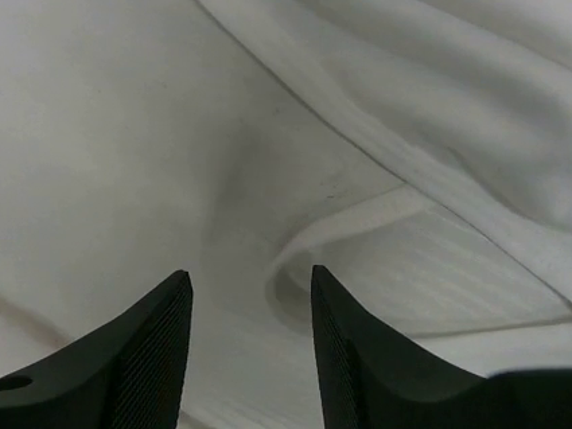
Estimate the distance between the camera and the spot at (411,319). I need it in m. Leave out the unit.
0.152
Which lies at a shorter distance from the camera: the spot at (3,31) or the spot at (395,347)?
spot at (395,347)
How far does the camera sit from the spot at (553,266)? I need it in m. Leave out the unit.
0.139
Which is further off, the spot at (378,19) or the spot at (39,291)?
spot at (39,291)
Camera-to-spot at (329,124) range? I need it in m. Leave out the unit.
0.141
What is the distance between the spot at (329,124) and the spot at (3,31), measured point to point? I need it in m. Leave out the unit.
0.102
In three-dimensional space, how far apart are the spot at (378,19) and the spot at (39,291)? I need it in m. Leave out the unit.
0.141
